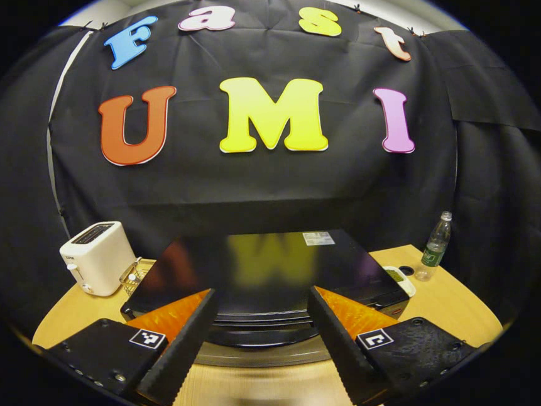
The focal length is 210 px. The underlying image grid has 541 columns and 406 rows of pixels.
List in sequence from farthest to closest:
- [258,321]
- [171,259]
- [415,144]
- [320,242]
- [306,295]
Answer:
[415,144] > [320,242] > [171,259] > [306,295] > [258,321]

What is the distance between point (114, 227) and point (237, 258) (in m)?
0.38

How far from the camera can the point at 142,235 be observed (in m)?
0.55

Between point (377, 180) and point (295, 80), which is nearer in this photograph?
point (295, 80)

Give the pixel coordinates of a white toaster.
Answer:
[97, 258]

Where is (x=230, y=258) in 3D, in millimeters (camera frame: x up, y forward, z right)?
(-83, 250, -53)

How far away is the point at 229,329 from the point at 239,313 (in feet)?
0.06

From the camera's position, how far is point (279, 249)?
27.2 cm

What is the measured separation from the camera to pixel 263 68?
0.49m

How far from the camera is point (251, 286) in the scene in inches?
7.65

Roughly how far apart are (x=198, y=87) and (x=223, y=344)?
670mm

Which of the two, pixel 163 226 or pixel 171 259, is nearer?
pixel 171 259

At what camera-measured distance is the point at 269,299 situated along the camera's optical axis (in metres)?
0.17

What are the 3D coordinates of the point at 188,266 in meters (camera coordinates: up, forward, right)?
(-0.091, 0.229, -0.105)

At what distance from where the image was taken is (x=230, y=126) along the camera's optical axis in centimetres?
53.0

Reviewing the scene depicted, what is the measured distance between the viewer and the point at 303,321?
14.5 centimetres

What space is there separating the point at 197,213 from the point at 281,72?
1.830 ft

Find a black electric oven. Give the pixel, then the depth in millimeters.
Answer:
(269, 278), 209 millimeters

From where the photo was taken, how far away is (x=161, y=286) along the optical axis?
0.18m
